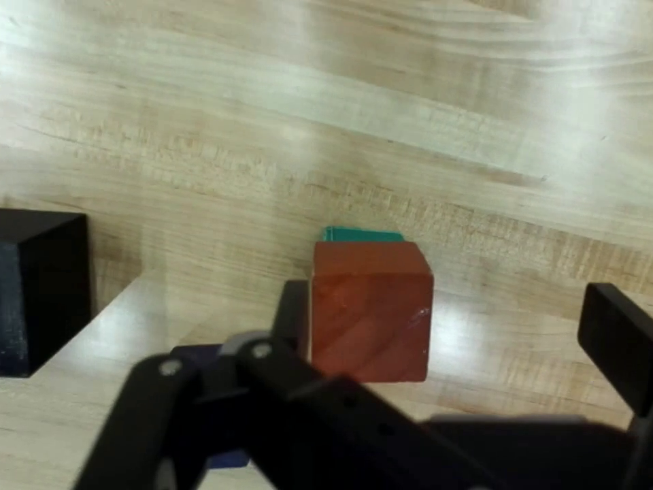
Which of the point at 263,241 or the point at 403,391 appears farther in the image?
the point at 403,391

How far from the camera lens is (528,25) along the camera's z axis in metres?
0.263

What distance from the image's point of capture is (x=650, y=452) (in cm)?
7.4

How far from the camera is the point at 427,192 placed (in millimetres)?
286

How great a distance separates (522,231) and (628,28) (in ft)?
0.401

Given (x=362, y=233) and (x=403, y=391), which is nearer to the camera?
(x=362, y=233)

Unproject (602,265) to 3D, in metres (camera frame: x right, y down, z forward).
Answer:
(0.168, 0.013, 0.295)

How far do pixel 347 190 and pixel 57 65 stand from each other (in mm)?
167

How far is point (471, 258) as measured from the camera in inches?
11.64

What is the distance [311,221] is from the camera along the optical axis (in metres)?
0.292

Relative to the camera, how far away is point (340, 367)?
0.197 m

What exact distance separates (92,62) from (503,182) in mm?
235

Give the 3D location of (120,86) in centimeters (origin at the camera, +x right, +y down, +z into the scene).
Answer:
(-11.0, -8.5, 27.6)

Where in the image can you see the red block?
(371, 327)

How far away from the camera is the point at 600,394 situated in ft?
1.044

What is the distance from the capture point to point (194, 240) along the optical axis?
29.7cm

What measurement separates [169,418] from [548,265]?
10.30 inches

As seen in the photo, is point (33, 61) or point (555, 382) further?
point (555, 382)
